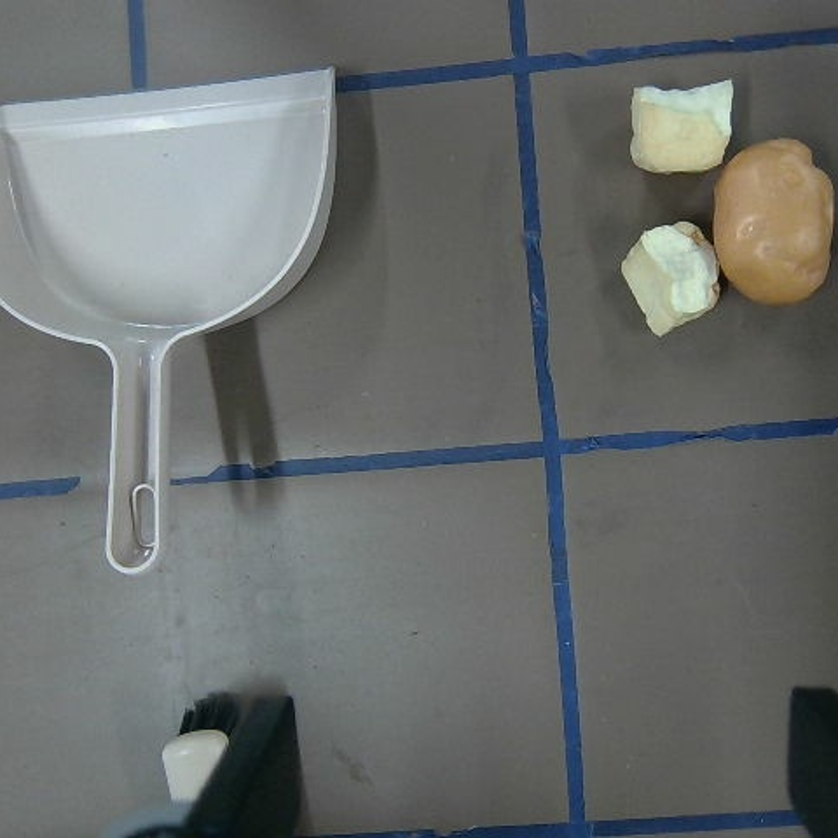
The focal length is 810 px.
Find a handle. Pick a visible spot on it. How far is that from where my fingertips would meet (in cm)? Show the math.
Where the fingertips would meet: pixel (538, 716), depth ≈ 16.0 cm
Handle: pixel (137, 472), depth ≈ 45.3 cm
Forward = object depth - fingertip depth = 45.3 - 16.0 = 29.3 cm
Right of the fingertips ≈ -20.6 cm
Down from the fingertips ≈ -2.7 cm
Straight-line distance = sqrt(forward^2 + right^2 + down^2) = sqrt(29.3^2 + (-20.6)^2 + (-2.7)^2) = 35.9 cm
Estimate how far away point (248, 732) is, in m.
0.131
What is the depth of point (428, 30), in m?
0.505
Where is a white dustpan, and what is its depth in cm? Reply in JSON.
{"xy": [137, 222], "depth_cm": 51.2}
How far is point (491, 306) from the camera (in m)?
0.505
